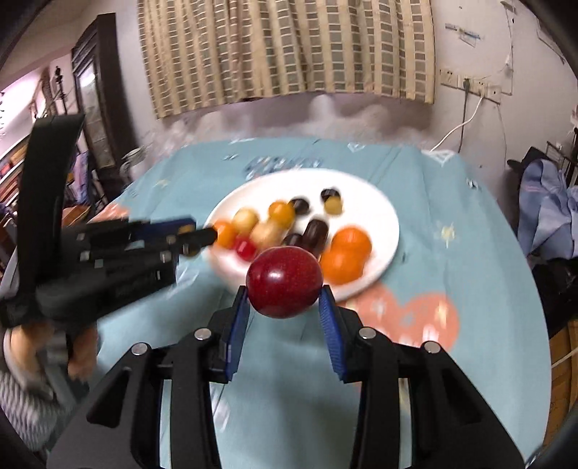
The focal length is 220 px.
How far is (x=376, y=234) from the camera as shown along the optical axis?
10.63 inches

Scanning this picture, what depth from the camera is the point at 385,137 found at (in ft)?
2.897

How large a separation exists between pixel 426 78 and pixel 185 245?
3.035 feet

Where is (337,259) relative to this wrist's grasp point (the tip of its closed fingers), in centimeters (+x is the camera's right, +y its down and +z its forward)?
(4.9, -1.3, 8.1)

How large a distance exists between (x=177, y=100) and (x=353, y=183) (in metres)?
1.116

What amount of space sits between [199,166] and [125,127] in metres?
1.208

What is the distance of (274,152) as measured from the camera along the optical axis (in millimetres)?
521

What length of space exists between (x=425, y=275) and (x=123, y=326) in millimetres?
386

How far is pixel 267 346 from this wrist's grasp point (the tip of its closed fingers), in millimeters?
98

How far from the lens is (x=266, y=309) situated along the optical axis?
0.362 ft

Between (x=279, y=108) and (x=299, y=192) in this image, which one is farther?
(x=279, y=108)

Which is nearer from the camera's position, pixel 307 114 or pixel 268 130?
pixel 307 114

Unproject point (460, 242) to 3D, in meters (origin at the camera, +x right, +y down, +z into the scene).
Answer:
(0.244, 0.010, 0.241)

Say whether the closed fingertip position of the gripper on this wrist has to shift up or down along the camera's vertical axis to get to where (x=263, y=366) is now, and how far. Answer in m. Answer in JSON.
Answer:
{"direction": "down", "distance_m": 0.085}

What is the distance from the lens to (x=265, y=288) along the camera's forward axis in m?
0.107

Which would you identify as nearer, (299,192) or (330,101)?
(299,192)

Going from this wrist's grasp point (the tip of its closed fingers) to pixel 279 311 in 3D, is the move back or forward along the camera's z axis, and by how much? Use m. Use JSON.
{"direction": "back", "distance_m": 0.020}

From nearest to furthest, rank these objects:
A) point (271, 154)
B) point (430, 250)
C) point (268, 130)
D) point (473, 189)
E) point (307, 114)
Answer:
point (430, 250) → point (473, 189) → point (271, 154) → point (307, 114) → point (268, 130)

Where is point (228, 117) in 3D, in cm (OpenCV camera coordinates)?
(-30.6, -63.7, 104.4)

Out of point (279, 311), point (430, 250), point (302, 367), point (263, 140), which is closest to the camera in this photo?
point (279, 311)

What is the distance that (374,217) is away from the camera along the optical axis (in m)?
0.292

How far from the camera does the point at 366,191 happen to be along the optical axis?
32.1 centimetres

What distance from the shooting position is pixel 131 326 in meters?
0.218

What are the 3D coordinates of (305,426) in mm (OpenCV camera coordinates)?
(16, 158, 133)

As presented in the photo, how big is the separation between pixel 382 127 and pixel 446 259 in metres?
0.854

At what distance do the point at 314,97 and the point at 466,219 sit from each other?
86.5cm

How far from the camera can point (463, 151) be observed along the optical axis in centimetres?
72.8
